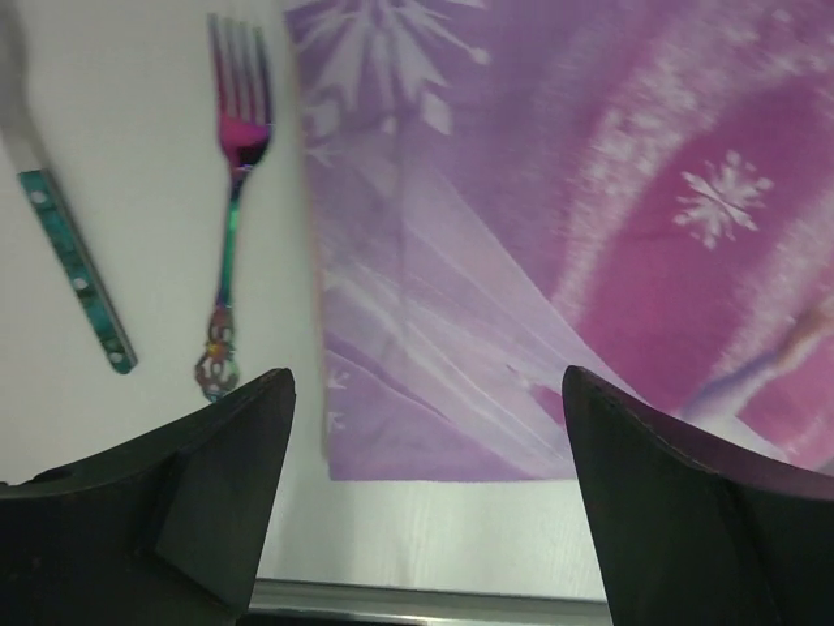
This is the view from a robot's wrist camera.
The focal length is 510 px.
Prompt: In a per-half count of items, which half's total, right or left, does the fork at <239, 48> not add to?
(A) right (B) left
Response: A

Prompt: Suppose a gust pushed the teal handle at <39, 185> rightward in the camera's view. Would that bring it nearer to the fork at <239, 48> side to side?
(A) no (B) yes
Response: B

